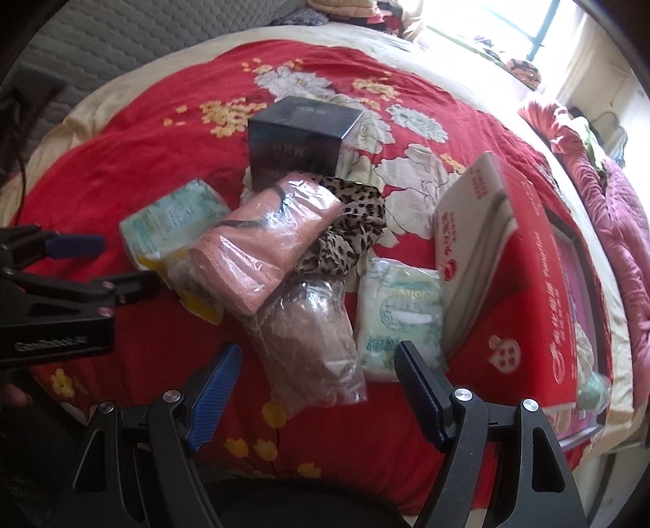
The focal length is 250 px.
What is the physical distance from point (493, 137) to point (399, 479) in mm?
586

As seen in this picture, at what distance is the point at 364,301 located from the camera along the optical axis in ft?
0.48

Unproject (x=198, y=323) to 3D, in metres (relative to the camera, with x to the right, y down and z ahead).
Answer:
(-0.076, 0.028, 0.141)

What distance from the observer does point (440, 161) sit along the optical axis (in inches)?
9.96

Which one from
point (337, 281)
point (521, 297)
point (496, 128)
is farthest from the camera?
point (496, 128)

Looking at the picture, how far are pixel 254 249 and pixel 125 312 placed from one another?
11.1 centimetres

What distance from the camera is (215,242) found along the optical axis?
0.10 meters

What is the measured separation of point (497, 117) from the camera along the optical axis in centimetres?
48.7

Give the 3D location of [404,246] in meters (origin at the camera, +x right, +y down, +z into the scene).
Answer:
(0.065, -0.025, 0.188)

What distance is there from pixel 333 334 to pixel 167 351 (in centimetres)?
10.3

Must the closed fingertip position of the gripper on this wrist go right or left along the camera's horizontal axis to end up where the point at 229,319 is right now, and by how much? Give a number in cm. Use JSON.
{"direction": "left", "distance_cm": 5.7}

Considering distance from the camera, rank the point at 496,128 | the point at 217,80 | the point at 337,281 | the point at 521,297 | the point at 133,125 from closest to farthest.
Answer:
the point at 521,297, the point at 337,281, the point at 133,125, the point at 217,80, the point at 496,128

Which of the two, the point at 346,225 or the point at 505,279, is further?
the point at 346,225

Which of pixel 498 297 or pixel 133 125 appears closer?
pixel 498 297

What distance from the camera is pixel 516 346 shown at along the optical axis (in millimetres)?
86

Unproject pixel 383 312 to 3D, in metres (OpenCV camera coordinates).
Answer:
(0.036, 0.020, 0.141)

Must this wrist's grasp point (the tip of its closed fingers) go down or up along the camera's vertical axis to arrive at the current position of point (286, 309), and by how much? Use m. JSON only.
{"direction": "up", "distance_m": 0.022}

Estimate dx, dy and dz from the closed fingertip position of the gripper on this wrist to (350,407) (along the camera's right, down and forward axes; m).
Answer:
(0.017, 0.041, 0.006)

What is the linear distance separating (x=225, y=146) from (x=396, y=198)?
0.17 m

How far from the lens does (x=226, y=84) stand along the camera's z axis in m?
0.29

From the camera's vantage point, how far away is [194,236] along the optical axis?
14.1cm

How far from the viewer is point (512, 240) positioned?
0.11 metres

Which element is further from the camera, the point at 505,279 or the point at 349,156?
the point at 349,156

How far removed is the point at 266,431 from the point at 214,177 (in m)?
0.20

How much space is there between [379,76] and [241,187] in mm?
416

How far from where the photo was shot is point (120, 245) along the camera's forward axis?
0.15 meters

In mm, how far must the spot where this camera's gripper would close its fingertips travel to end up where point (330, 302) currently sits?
24
